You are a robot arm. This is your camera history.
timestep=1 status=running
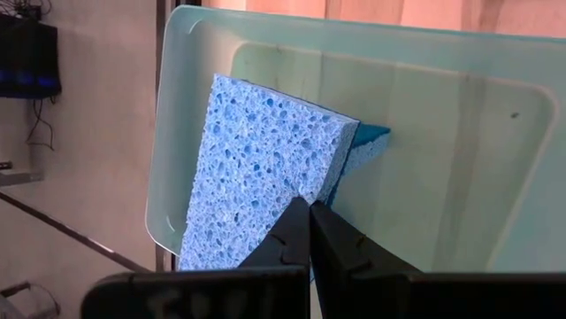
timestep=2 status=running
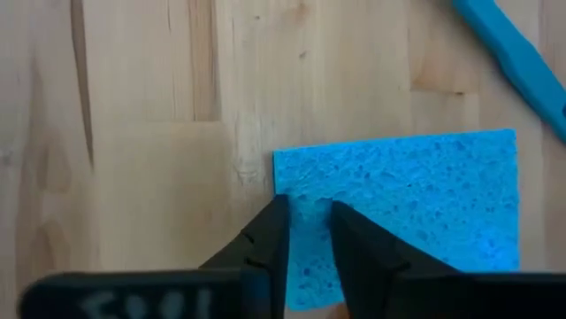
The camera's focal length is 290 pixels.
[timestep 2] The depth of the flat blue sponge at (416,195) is 11.4 centimeters.
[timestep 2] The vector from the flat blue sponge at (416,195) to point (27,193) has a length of 13.6 centimeters.
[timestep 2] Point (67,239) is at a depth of 9.3 centimeters.
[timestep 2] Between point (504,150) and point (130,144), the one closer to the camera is point (130,144).
